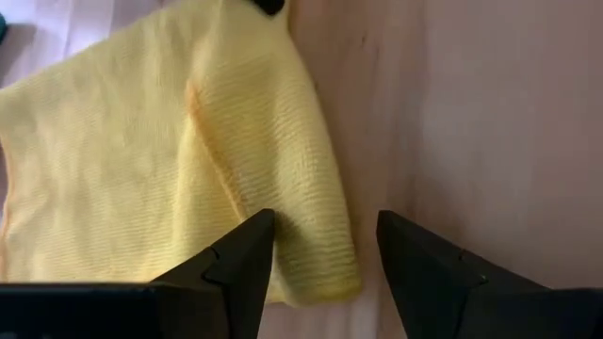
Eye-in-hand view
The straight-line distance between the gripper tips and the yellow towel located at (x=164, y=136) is 0.094 m.
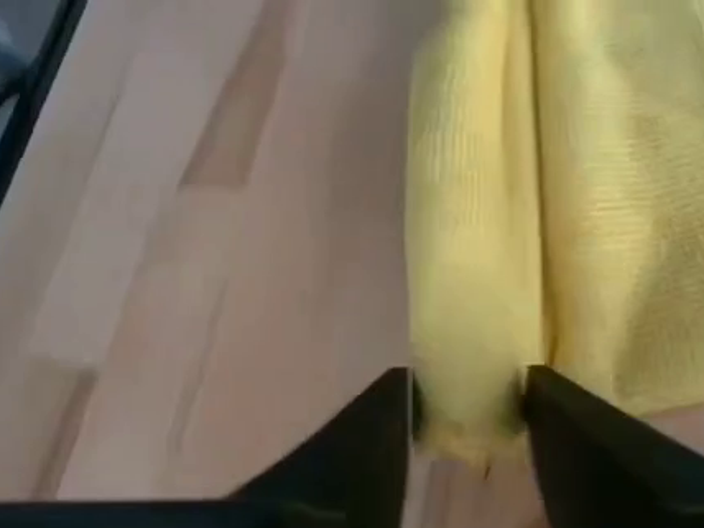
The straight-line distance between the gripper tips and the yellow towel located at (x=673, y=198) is 0.063 m.
